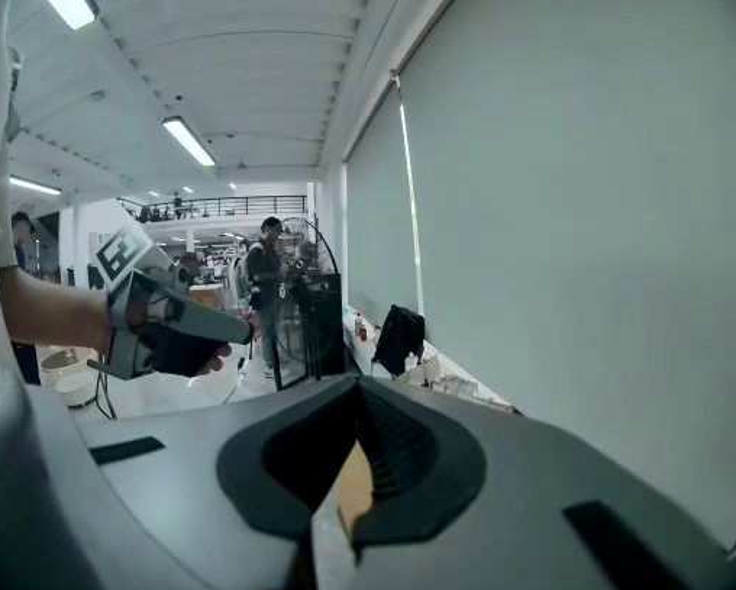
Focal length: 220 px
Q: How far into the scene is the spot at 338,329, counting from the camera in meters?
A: 2.25 m.
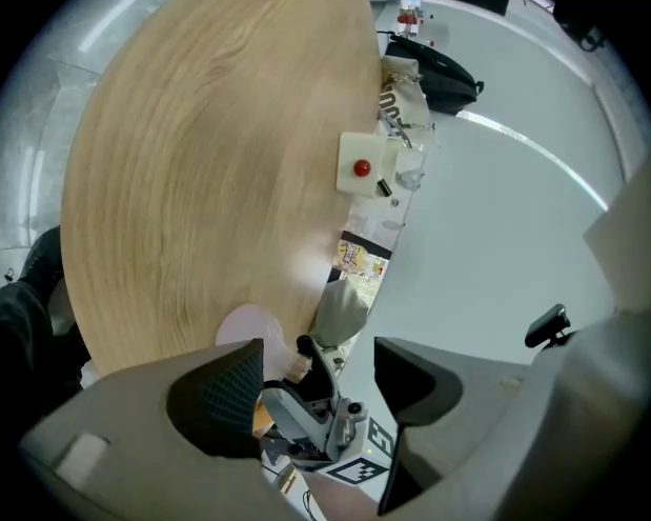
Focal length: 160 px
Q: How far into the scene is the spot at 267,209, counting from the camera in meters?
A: 0.16 m.
